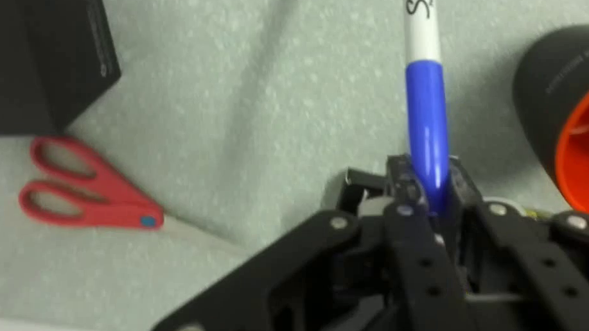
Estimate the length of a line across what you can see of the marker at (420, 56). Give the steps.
Actual size ≈ 1.2 cm
Opposite edges: (407, 57), (440, 55)
Size in pixels = √((440 - 407)² + (57 - 55)²) = 33 px
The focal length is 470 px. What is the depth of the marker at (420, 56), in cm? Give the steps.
Distance = focal length · actual size / size in pixels = 470 · 1.2 / 33 = 17.1 cm
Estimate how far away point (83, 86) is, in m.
0.247
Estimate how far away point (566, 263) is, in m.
0.097
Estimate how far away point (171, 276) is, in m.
0.362
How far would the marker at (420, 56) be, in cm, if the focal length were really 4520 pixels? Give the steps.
Distance = focal length · actual size / size in pixels = 4520 · 1.2 / 33 = 164.4 cm
